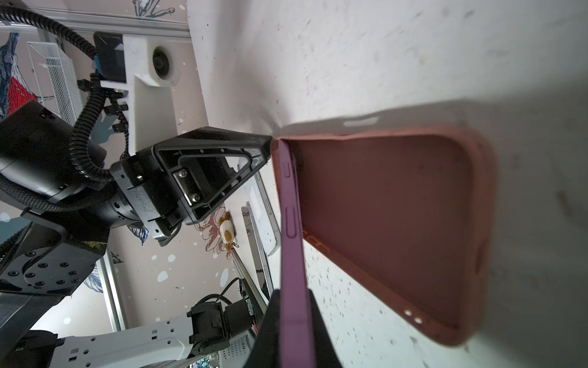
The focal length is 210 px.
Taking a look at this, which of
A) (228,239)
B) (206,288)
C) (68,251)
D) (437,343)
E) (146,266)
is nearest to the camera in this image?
(437,343)

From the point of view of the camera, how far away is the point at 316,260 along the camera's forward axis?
170 millimetres

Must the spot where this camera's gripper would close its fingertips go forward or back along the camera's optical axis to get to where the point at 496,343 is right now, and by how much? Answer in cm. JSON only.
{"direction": "back", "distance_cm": 2.8}

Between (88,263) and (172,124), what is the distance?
157 mm

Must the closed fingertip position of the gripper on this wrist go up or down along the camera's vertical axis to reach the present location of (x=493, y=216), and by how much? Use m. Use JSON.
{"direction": "up", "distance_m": 0.041}

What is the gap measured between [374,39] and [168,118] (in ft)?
0.601

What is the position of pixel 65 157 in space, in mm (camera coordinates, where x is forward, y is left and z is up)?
(169, 187, 18)

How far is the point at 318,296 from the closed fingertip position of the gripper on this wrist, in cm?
9.9

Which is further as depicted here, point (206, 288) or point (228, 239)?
point (206, 288)

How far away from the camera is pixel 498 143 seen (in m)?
0.055

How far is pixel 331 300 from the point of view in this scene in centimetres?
16.1

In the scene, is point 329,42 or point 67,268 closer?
point 329,42

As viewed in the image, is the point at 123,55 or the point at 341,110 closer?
the point at 341,110

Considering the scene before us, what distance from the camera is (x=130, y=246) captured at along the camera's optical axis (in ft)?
2.163

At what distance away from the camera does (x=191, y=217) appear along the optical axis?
0.171m

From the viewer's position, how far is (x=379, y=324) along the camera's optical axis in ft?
0.378

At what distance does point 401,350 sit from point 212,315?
46.1 cm

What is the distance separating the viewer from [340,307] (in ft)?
0.491

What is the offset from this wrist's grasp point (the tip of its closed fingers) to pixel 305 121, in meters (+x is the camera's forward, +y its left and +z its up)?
(0.043, -0.009, 0.087)

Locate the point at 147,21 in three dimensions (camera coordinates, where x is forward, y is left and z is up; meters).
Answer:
(0.641, 0.454, 0.463)

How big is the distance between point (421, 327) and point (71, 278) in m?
0.300

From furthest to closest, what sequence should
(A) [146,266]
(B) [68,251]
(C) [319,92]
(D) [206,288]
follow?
(D) [206,288], (A) [146,266], (B) [68,251], (C) [319,92]

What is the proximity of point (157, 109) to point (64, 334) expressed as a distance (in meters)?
0.841

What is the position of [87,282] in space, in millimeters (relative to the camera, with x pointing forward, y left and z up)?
(617, 618, -284)

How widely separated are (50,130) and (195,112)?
2.036 ft

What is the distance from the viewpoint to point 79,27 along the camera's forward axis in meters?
0.583

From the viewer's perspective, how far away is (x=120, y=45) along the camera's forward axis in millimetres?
150
